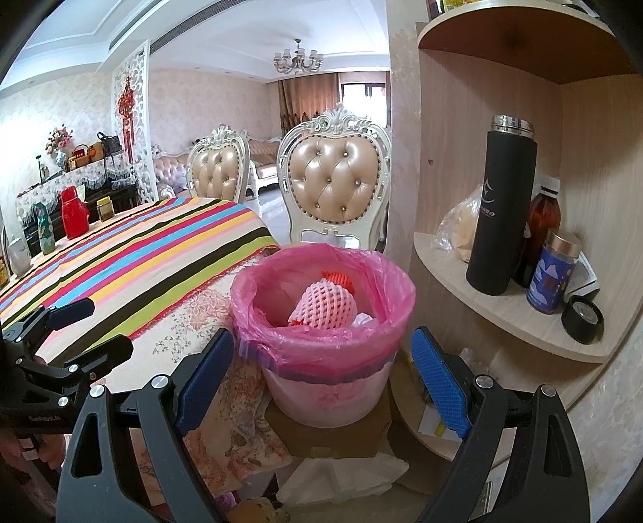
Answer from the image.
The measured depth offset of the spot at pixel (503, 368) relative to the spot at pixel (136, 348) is 21.6 centimeters.
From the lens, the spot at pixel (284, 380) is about 27.7 centimeters away.
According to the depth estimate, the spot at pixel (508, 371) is 41.9 centimeters from the camera.
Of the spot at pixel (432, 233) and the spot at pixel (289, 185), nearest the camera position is the spot at pixel (432, 233).
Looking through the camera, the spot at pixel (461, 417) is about 6.5 centimeters away.
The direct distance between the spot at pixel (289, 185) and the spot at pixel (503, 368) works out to 108.0 centimeters.
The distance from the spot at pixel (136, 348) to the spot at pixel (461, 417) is 33.0 centimeters.
